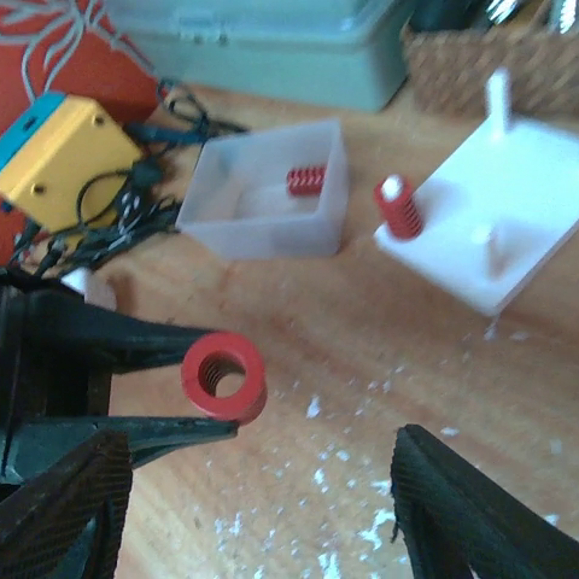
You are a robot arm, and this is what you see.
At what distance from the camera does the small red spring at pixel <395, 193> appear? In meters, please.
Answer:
0.352 meters
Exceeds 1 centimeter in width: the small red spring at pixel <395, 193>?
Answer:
yep
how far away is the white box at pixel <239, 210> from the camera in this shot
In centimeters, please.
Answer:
51.7 centimeters
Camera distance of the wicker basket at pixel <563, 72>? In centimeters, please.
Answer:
35.9 centimeters
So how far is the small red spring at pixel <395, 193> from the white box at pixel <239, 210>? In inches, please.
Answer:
8.1 inches
